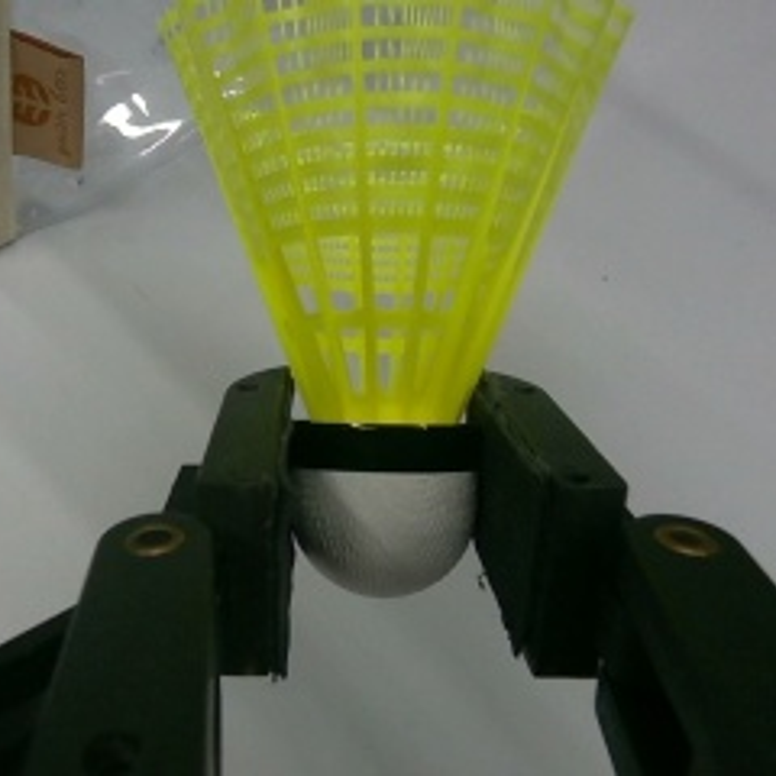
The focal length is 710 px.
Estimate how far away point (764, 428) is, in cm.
18.6
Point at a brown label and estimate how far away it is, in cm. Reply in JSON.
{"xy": [43, 98], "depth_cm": 17.0}
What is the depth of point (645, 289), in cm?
20.3
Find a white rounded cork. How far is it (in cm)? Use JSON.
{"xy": [383, 525], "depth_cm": 8.8}
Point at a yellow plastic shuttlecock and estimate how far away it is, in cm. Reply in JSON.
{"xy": [389, 208], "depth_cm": 8.2}
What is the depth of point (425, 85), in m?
0.076
